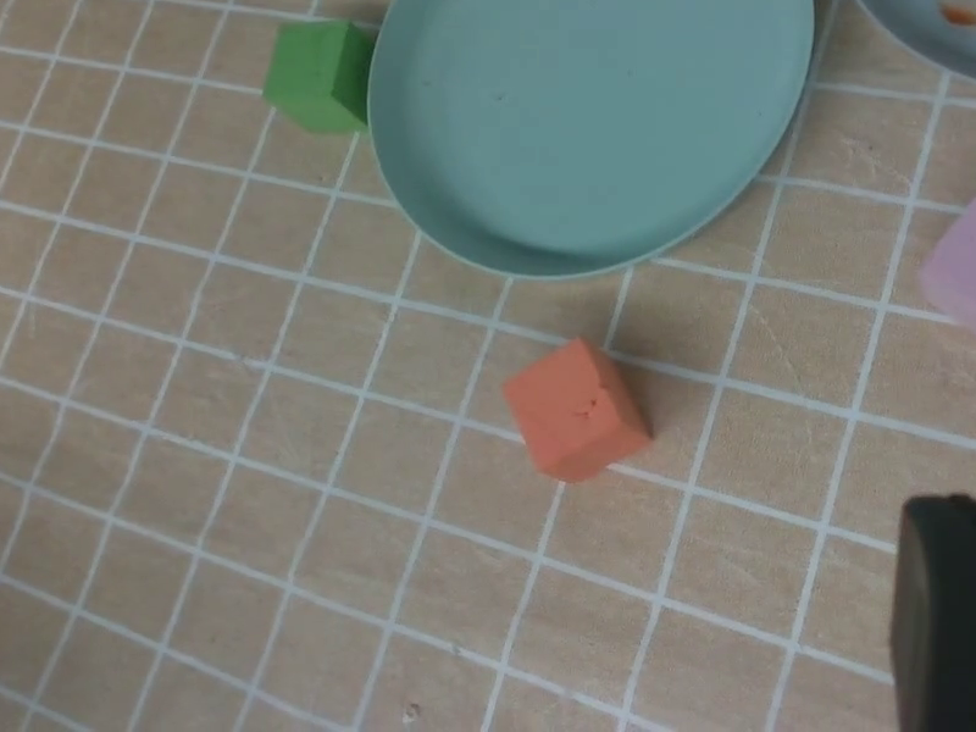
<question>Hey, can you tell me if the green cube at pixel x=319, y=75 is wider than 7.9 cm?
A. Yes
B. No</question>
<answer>B</answer>
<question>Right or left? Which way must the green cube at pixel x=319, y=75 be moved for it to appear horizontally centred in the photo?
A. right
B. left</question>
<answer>A</answer>
